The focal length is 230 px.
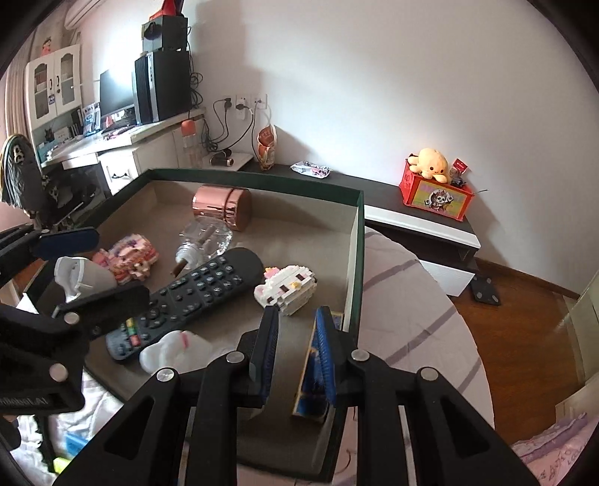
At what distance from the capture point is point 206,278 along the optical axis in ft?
0.56

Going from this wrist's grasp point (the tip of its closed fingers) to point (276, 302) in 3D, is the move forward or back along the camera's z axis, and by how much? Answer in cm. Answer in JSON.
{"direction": "forward", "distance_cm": 2.5}

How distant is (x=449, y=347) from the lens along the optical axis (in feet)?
0.50

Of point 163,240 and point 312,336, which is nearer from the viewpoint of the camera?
point 312,336

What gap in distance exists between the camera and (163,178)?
0.25 meters

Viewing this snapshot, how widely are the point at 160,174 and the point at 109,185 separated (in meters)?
0.96

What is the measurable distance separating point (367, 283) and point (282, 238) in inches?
3.84

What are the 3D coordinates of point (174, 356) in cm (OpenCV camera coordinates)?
(-6.0, 4.9, 9.5)

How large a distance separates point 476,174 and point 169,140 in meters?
1.53

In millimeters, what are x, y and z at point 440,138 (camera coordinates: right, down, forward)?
(702, -567, 843)

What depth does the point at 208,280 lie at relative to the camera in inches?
6.63

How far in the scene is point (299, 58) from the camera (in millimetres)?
763

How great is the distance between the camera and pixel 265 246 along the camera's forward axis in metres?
0.23

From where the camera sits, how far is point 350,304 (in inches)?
5.38

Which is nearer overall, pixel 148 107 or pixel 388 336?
pixel 388 336

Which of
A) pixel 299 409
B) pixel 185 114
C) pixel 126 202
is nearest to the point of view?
pixel 299 409

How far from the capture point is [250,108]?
97.9cm

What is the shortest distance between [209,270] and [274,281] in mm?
56

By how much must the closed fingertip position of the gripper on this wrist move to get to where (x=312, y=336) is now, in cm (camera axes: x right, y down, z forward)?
(1.1, 2.1, 2.9)

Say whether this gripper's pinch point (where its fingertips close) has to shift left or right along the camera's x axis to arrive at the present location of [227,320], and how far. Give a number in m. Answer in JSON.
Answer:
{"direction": "left", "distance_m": 0.052}

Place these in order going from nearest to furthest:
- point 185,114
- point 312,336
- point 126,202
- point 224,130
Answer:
point 312,336
point 126,202
point 185,114
point 224,130

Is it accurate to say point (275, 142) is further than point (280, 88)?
Yes

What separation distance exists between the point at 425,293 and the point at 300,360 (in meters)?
0.13

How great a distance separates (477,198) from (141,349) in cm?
144.6

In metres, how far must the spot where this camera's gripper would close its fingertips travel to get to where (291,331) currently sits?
0.04

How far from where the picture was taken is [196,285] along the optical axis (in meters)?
0.17

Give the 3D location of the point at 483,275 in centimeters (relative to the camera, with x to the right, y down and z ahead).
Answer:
(126.1, 12.7, 115.8)
